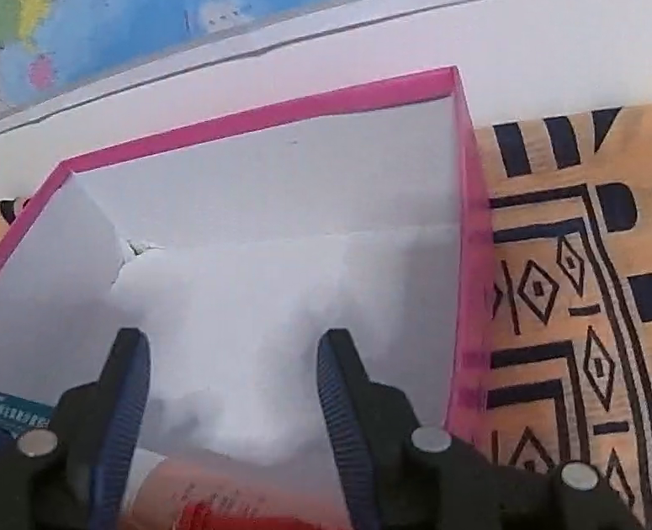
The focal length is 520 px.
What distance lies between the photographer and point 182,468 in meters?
0.234

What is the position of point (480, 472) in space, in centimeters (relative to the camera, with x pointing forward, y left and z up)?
(7.4, -2.5, -3.3)

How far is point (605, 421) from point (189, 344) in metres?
0.249

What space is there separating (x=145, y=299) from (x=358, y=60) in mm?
227

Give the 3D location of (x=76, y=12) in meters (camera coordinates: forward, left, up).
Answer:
(0.303, 0.172, 0.179)

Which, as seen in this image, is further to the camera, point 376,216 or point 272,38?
point 376,216

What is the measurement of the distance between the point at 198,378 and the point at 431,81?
21.4 cm

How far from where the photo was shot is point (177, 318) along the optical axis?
13.55 inches

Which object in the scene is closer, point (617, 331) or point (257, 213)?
point (617, 331)

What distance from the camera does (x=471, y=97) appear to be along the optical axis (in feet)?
0.931

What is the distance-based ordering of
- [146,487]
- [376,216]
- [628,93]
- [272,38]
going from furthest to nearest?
1. [376,216]
2. [272,38]
3. [628,93]
4. [146,487]

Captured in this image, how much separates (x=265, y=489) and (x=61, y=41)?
33.7 cm

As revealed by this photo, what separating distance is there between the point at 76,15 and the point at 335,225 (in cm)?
23.6

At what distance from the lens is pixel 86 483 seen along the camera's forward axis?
70mm

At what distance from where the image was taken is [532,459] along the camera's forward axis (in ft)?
0.683

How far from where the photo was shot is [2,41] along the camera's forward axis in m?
0.337

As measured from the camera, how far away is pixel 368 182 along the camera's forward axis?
0.986 ft

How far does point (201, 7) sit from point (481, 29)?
169 millimetres

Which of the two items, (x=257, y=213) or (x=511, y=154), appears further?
(x=257, y=213)

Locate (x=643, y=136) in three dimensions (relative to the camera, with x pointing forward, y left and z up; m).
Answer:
(0.238, -0.177, 0.063)

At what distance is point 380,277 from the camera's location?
0.306m

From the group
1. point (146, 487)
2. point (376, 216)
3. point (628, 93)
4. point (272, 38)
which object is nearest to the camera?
point (146, 487)

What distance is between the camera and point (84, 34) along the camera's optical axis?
1.038 feet
